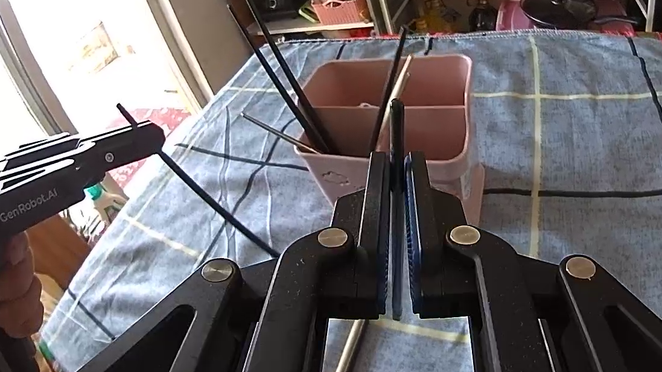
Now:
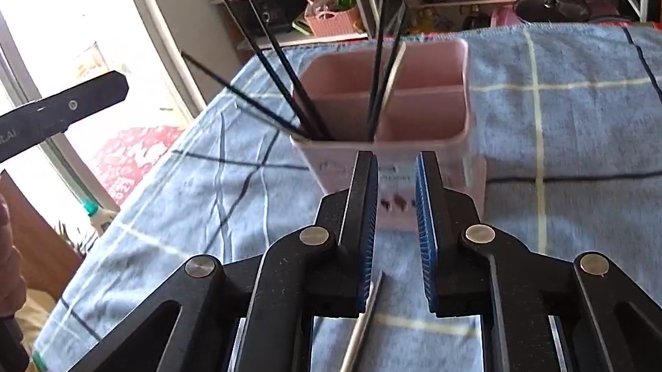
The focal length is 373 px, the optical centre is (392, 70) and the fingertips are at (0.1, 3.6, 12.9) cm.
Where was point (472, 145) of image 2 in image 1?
[471, 156]
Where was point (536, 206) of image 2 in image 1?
[530, 218]
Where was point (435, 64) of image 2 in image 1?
[438, 79]
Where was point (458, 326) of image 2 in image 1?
[448, 332]
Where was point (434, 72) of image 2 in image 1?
[437, 85]
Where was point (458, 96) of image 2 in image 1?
[460, 113]
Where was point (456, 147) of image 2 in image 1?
[455, 166]
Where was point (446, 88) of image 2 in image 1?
[448, 106]
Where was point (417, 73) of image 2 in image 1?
[421, 85]
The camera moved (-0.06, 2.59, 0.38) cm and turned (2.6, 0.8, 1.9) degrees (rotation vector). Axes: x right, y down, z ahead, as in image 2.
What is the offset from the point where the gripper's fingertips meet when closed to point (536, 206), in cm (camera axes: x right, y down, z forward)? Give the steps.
In image 1: (530, 218)
Lens distortion: too large to triangulate
Depth ≈ 30.1 cm
Right of the camera ≈ 13.0 cm
Down from the camera ≈ 12.3 cm
From the fingertips = (right, down, depth) − fingertips = (13.0, 12.3, 30.1) − (0.1, 3.6, 12.9) = (12.9, 8.7, 17.2) cm
Would the fingertips close on that exact spot? no
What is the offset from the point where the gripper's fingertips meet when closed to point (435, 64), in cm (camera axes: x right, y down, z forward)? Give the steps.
In image 1: (438, 79)
Lens distortion: small
With the camera's turn undone = (438, 79) rotated by (-2.6, -0.8, -1.9) degrees = (433, 94)
Shift in y = 94 − 64 = 30 px
Pixels from centre = 94 − 70 = 24 px
Depth = (focal length × move down − pixels from centre × move ahead) ÷ shift = (373 × 2.59 − 24 × 0.38) ÷ 30 = (966.07 − 9.12) ÷ 30 = 956.95 ÷ 30 = 31.9 cm
Right of the camera = (x − centre x) × depth ÷ focal length = (435 − 392) × 31.9 ÷ 373 = 3.7 cm
Down from the camera = (y − centre y) × depth ÷ focal length = (64 − 70) × 31.9 ÷ 373 = -0.5 cm
From the fingertips = (right, down, depth) − fingertips = (3.7, -0.5, 31.9) − (0.1, 3.6, 12.9) = (3.6, -4.1, 19.0) cm
Would the fingertips close on that exact spot? no
